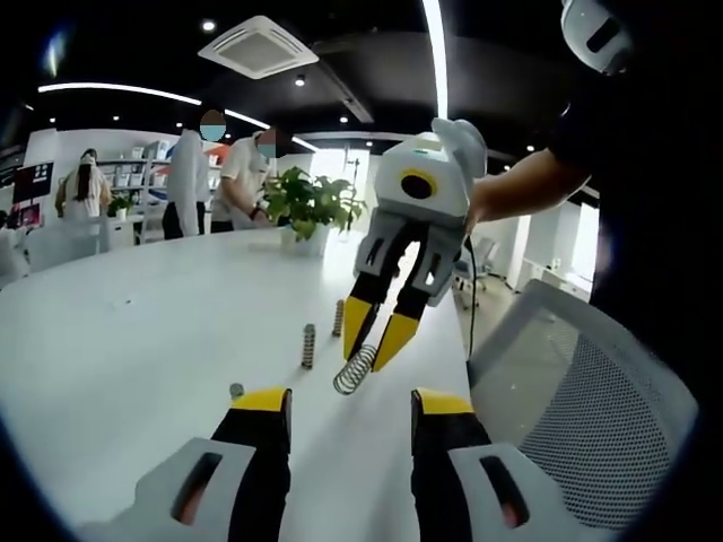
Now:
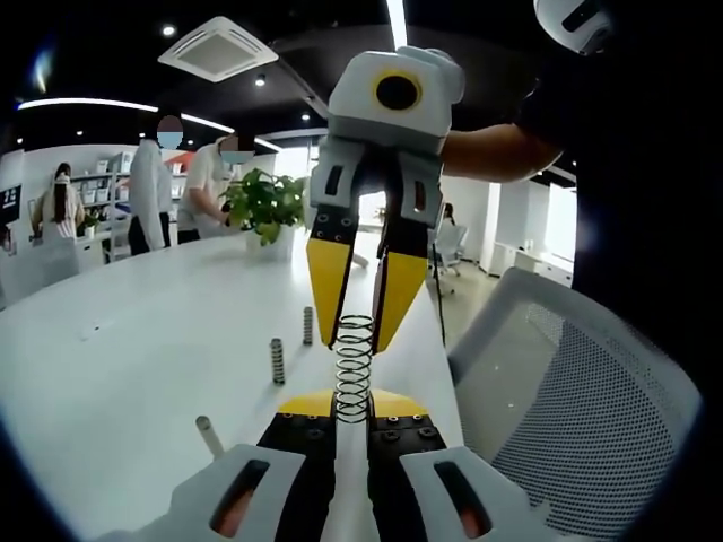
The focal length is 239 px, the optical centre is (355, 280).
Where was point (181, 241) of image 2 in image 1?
[214, 230]
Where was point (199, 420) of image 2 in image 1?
[232, 387]
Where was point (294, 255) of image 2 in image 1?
[326, 253]
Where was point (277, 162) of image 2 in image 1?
[314, 160]
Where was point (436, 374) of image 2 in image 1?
[455, 377]
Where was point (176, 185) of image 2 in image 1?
[212, 177]
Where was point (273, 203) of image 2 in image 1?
[311, 202]
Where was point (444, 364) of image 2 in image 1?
[463, 368]
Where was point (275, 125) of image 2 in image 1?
[313, 126]
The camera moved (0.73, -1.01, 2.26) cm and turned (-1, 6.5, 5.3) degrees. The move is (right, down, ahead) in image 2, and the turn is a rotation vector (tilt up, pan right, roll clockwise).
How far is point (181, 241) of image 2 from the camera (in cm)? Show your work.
In image 1: (214, 230)
Lens distortion: too large to triangulate
Estimated depth ≈ 125.0 cm
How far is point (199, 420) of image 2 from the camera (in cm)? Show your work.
In image 1: (232, 387)
Lens distortion: too large to triangulate
Estimated depth ≈ 11.9 cm
